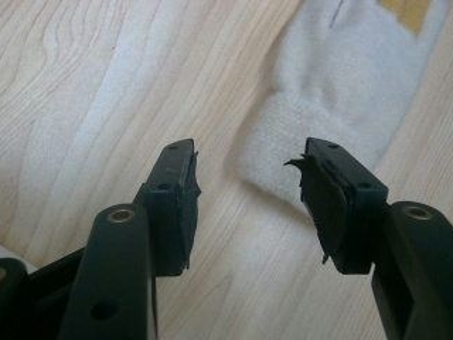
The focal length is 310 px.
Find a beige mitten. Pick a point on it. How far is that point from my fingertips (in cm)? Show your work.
Where the fingertips would meet: pixel (243, 156), depth ≈ 10.8 cm
Beige mitten: pixel (357, 44), depth ≈ 17.1 cm
Forward = object depth − fingertip depth = 17.1 − 10.8 = 6.3 cm
Right of the fingertips ≈ 6.7 cm
Down from the fingertips ≈ -6.6 cm
Total distance = √(forward² + right² + down²) = √(6.3² + 6.7² + (-6.6)²) = 11.3 cm
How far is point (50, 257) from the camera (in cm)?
15.5
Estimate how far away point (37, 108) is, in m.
0.165
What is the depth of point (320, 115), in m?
0.165
